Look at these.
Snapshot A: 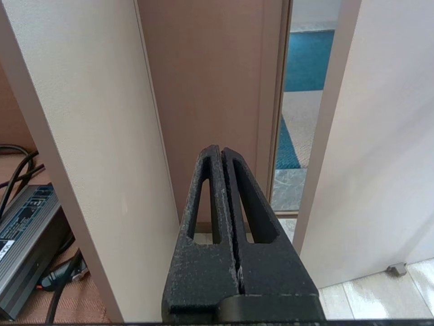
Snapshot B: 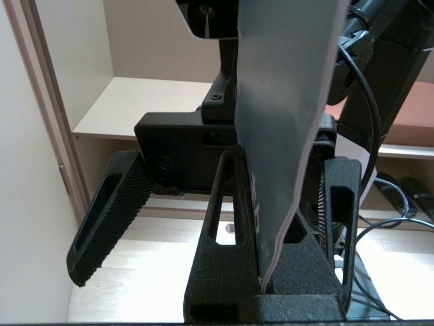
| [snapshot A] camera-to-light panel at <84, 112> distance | 32.7 centimeters |
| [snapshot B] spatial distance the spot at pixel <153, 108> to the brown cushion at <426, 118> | 102.6 centimeters |
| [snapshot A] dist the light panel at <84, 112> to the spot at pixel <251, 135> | 54.2 centimeters |
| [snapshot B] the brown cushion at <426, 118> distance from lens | 103.7 centimeters |
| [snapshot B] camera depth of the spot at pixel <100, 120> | 106.7 centimeters |
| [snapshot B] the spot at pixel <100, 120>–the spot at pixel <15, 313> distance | 68.8 centimeters |
